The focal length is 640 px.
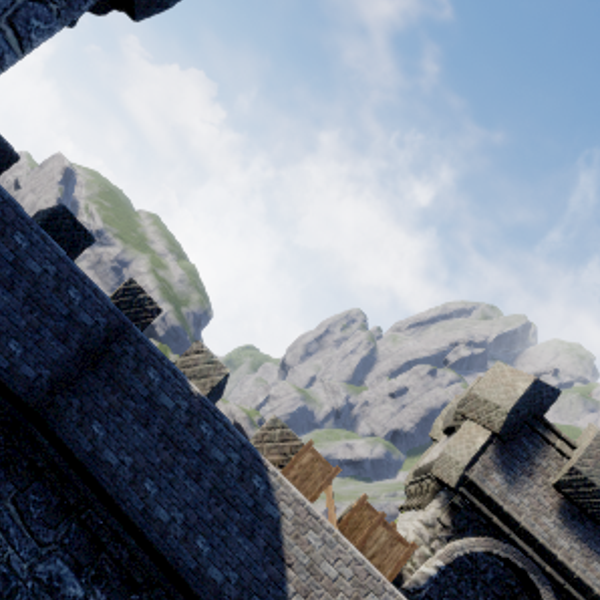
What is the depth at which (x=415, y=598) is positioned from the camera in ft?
53.3

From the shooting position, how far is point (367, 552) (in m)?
16.1

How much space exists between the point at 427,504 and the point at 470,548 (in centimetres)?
149

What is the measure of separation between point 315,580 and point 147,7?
34.7ft

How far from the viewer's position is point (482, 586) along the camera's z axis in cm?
2026

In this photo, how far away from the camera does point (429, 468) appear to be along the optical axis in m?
19.0

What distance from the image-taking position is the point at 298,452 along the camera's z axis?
1676 cm

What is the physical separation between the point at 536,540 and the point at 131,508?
392 inches

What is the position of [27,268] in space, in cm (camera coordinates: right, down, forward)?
(-534, -66, 1244)

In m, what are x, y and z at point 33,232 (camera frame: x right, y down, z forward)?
(-5.20, -1.36, 12.34)

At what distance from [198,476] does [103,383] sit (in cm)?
275

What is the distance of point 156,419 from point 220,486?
1859 millimetres

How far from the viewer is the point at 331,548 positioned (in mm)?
12455

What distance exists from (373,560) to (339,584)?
4006 mm

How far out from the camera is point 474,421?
1759cm

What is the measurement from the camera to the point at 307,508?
12.7 m

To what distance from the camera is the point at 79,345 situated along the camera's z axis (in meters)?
13.3

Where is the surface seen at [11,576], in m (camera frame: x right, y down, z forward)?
(-5.60, 5.29, 12.77)
